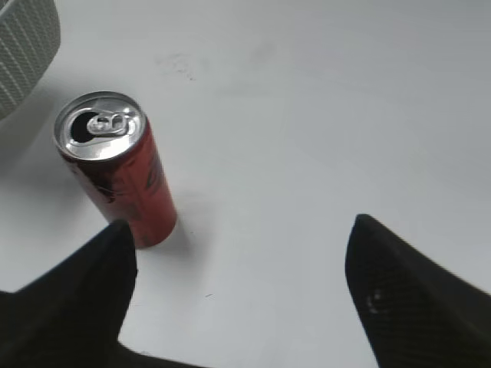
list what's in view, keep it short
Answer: Red can, pale surface, part of a grey textured object, dark gripper fingers.
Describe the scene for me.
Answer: A red drink can with a silver top stands on a pale, smooth surface. Two dark gripper fingers reach in from the bottom edge, and part of a light grey, textured object shows in the top left corner. The rest of the surface is mostly empty.
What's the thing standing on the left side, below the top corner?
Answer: It's a red drink can with a silver lid.
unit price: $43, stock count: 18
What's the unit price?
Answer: The unit price is $43.
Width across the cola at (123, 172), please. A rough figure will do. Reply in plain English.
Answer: That'd be about 0.05 m.
